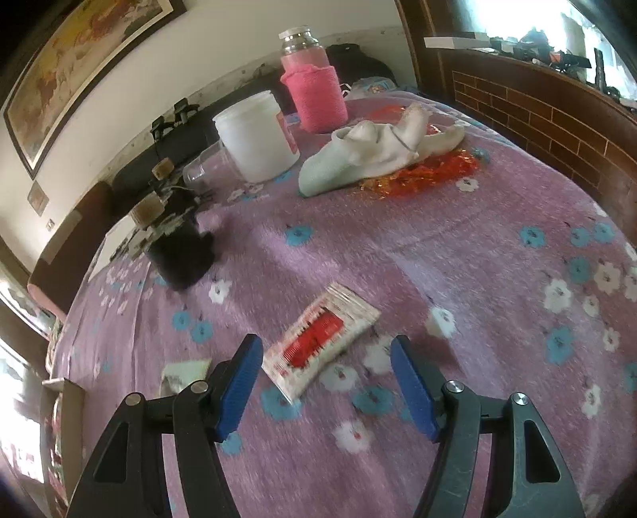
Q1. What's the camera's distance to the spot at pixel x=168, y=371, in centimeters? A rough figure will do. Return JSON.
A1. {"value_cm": 14}

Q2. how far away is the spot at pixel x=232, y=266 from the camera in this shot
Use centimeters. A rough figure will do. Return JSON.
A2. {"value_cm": 20}

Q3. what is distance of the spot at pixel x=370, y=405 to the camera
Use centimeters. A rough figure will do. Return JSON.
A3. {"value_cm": 11}

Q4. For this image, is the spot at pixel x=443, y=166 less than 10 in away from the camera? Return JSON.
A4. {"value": true}

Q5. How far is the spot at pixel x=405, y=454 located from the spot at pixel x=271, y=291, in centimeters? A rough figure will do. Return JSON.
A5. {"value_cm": 13}

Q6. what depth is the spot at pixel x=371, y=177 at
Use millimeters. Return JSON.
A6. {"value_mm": 192}

